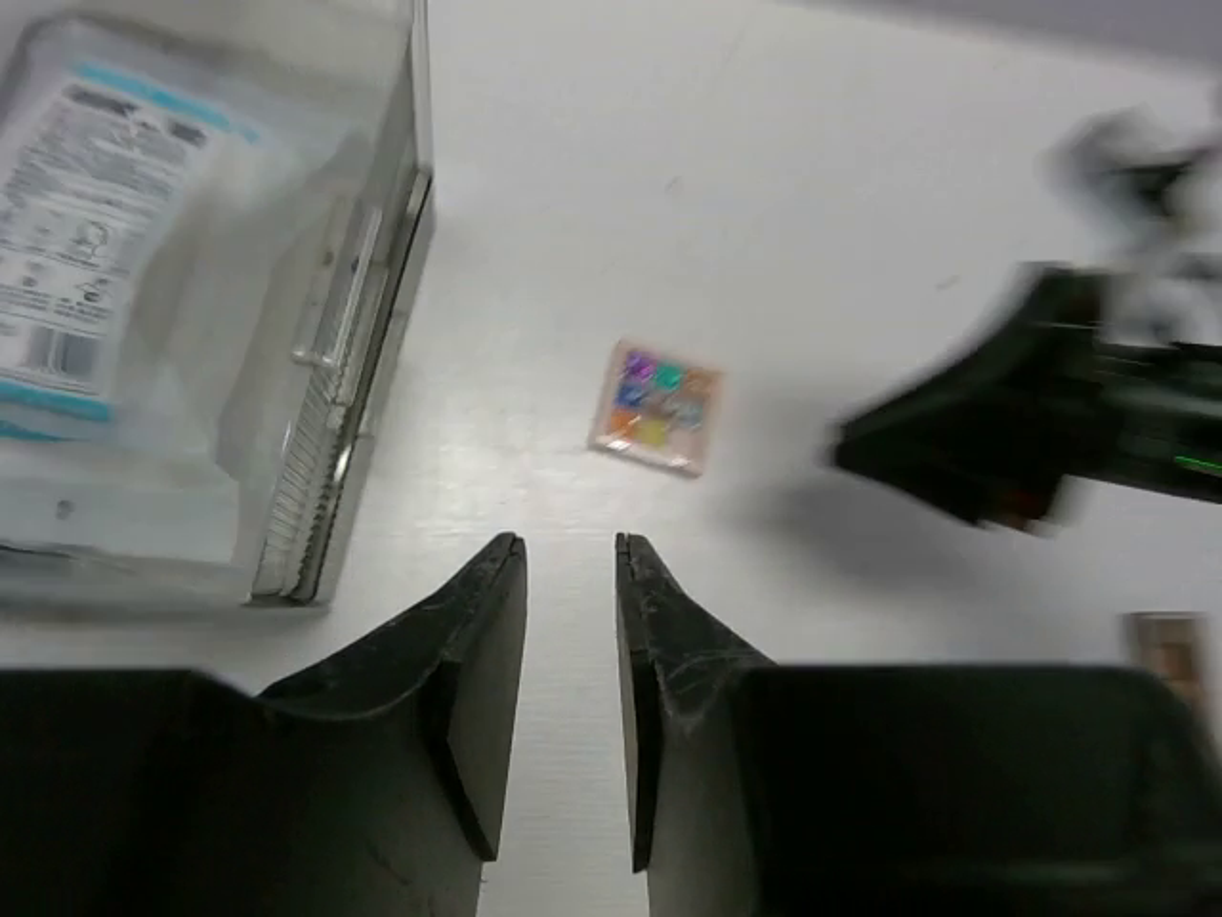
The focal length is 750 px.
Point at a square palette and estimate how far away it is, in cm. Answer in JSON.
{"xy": [653, 405], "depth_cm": 46.7}
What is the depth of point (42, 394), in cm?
22.7
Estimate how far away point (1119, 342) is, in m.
0.291
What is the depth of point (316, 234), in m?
0.289
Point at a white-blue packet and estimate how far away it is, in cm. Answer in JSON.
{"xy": [98, 191], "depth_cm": 24.0}
